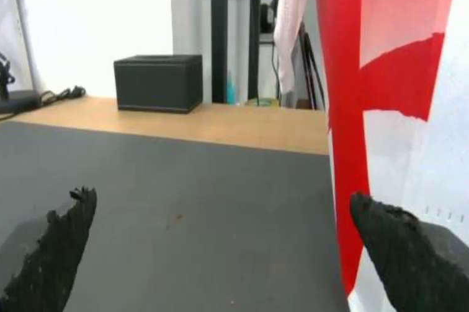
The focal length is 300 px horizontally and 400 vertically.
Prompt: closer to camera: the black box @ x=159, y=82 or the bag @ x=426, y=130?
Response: The bag

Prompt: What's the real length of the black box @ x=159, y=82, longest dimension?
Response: 0.227 m

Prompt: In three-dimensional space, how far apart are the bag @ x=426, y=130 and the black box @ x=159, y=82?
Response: 0.655 m

